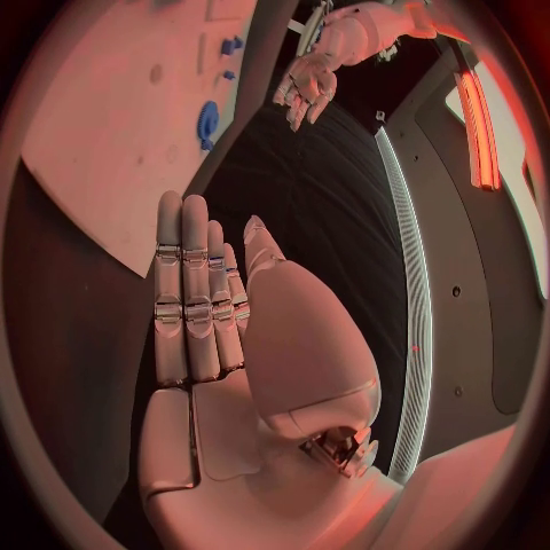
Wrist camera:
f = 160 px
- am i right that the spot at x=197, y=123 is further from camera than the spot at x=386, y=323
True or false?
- False
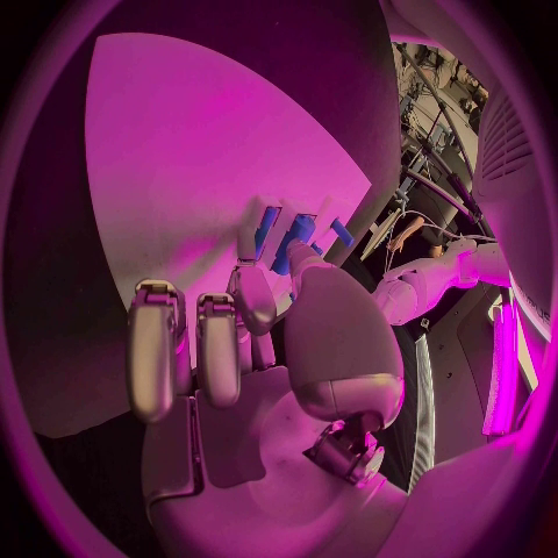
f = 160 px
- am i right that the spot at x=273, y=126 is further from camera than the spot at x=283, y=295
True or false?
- False
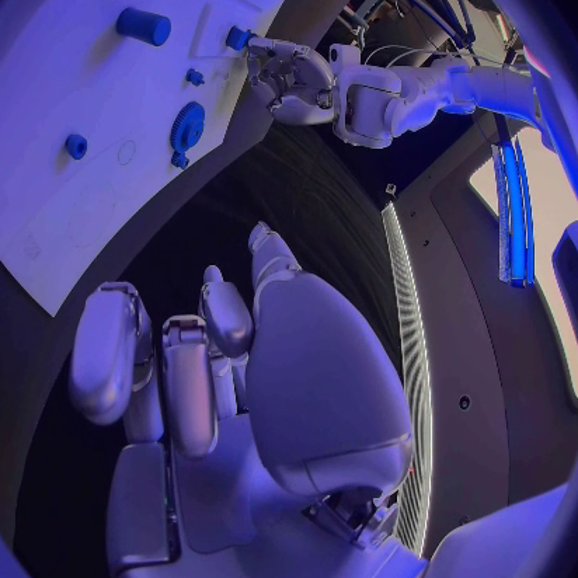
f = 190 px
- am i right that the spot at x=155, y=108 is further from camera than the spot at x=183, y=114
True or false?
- False
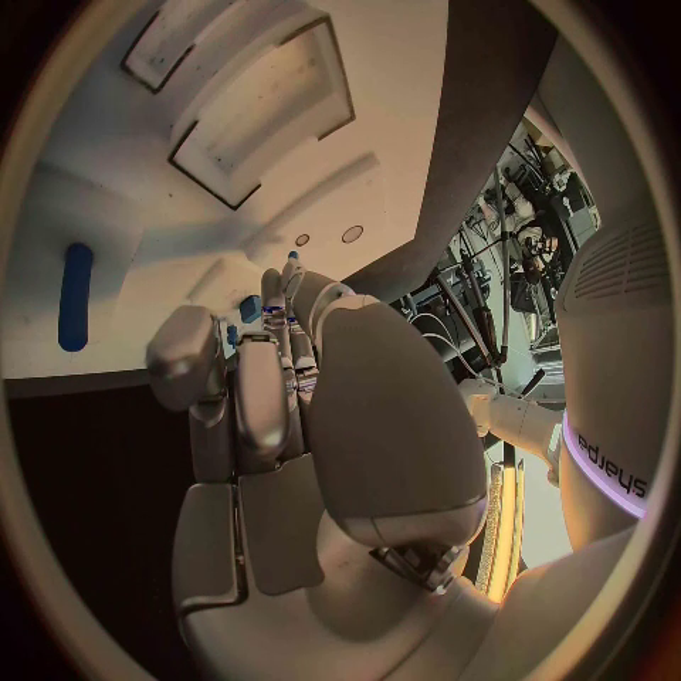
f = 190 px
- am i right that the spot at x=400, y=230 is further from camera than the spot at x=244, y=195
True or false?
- True
